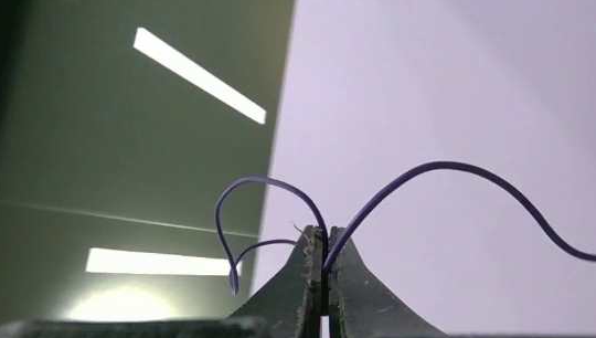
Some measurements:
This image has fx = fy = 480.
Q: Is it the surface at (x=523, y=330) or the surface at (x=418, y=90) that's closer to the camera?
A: the surface at (x=523, y=330)
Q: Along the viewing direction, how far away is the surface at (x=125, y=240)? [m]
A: 1.49 meters
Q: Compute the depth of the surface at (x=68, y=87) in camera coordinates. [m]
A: 1.65 meters
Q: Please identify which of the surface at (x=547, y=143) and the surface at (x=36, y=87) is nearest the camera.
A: the surface at (x=547, y=143)
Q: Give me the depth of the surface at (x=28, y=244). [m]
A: 1.60 meters
